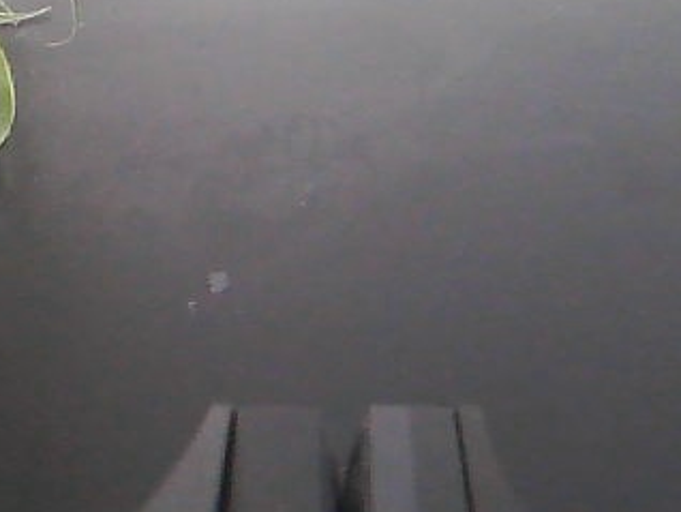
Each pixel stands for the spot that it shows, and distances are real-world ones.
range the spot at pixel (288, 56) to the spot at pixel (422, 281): 0.24 meters
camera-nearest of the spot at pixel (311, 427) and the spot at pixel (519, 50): the spot at pixel (311, 427)
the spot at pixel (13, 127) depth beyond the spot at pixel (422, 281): 0.15 meters
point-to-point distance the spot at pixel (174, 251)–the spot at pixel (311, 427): 0.33 meters
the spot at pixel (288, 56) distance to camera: 0.59 meters
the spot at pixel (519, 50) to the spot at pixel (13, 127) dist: 0.27 meters
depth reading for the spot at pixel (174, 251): 0.43 meters
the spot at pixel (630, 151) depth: 0.46 meters
